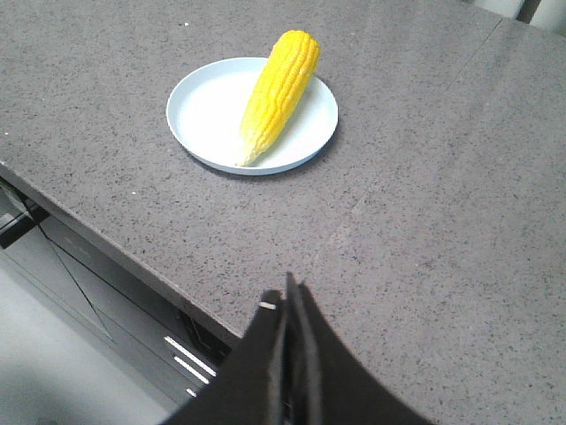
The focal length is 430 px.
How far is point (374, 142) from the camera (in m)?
0.48
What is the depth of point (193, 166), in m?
0.44
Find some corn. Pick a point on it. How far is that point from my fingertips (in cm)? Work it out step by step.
Where the fingertips would meet: at (291, 321), depth ≈ 11.7 cm
Corn: at (284, 79), depth ≈ 45.0 cm
Ahead = object depth − fingertip depth = 45.0 − 11.7 = 33.3 cm
Right of the fingertips ≈ 0.1 cm
Down from the fingertips ≈ -15.9 cm
Straight-line distance = √(ahead² + right² + down²) = √(33.3² + 0.1² + (-15.9)²) = 36.9 cm
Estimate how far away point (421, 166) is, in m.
0.46
